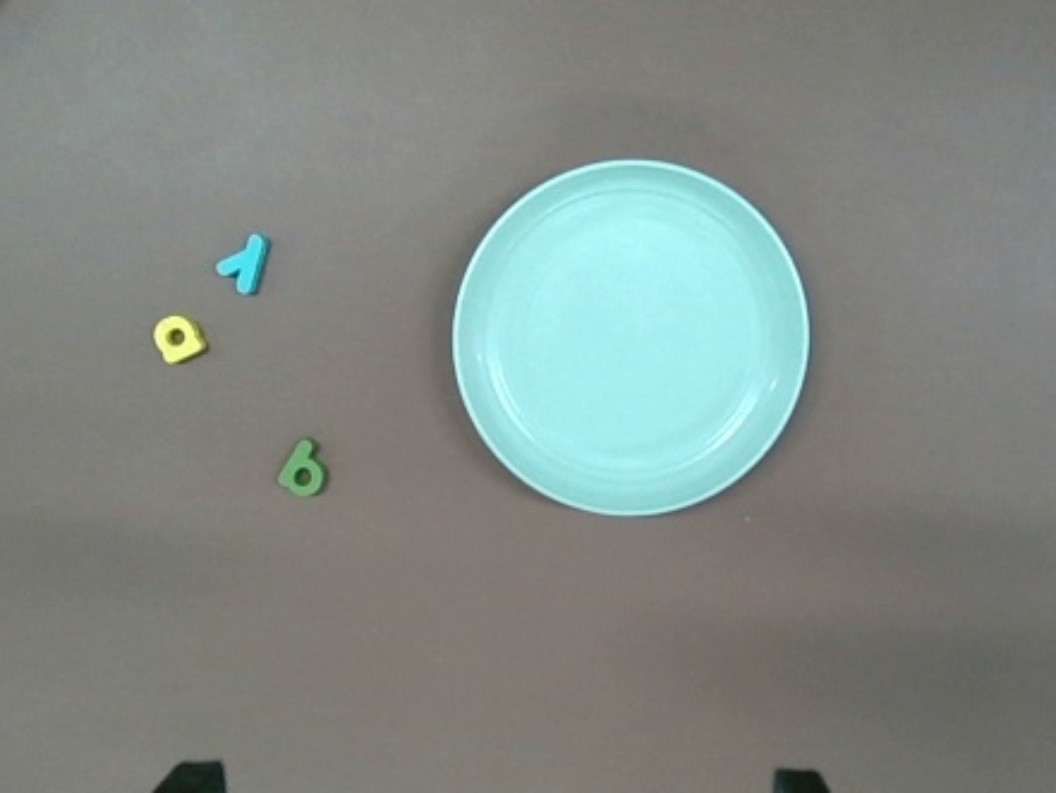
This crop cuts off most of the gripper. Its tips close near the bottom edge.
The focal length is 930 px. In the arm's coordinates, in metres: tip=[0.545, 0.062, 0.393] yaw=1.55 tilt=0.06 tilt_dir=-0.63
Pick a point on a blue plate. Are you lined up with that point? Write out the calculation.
Blue plate: at (628, 339)
Where the gripper would land: (568, 441)
Error right in the image ~ 0.036 m
Error up in the image ~ 0.060 m
Image right, in the arm's axes = (cos(yaw), sin(yaw)) = (cos(1.55), sin(1.55)) = (0.021, 1.000)
Image up, in the arm's axes = (-sin(yaw), cos(yaw)) = (-1.000, 0.021)
Move = error right * image right + error up * image up = 0.036 * (0.021, 1.000) + 0.060 * (-1.000, 0.021) = (-0.059, 0.037) m
Target = tip + move = (0.545, 0.062) + (-0.059, 0.037) = (0.486, 0.099) m
Distance to move = sqrt((-0.059)**2 + 0.037**2) = 0.070 m
Lined up (within 0.02 m)? 0.070 >= 0.02, so no
